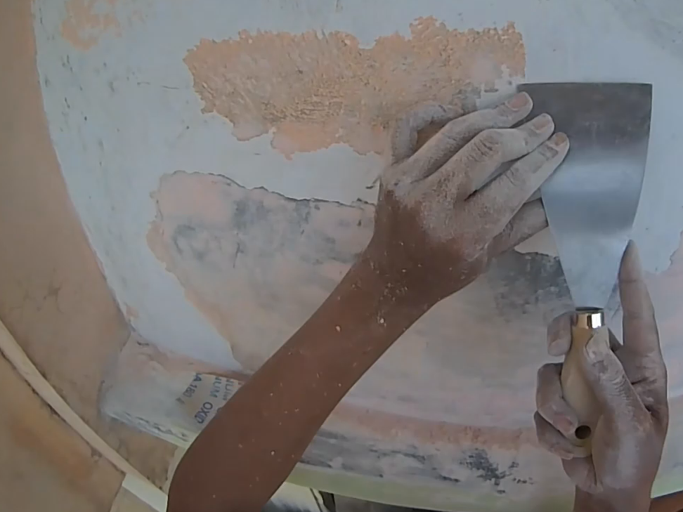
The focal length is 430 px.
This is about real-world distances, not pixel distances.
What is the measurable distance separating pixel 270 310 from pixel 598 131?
0.979 feet

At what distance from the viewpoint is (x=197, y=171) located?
0.31 m

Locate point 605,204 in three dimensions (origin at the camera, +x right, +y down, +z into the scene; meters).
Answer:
(0.131, -0.025, 0.187)

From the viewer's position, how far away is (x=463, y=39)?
0.19m

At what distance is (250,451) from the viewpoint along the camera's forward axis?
0.857 feet

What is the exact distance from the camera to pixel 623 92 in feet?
0.57

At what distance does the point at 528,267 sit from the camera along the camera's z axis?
275 millimetres

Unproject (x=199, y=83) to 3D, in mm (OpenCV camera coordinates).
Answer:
(-96, -108, 254)

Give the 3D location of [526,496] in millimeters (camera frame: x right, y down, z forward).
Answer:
(173, 248, 357)

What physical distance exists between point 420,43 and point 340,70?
47 millimetres

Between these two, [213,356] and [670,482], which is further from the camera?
[213,356]

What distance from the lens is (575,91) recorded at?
187mm

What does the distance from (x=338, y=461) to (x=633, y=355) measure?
0.32 meters

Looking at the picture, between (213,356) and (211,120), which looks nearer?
(211,120)

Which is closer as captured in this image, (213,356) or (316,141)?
(316,141)

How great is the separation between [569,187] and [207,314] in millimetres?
353

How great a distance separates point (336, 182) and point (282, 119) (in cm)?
5.4

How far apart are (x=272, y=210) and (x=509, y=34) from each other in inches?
7.79

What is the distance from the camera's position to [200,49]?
0.24 metres

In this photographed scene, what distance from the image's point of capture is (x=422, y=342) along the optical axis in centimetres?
35.8

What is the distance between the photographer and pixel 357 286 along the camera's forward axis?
260mm
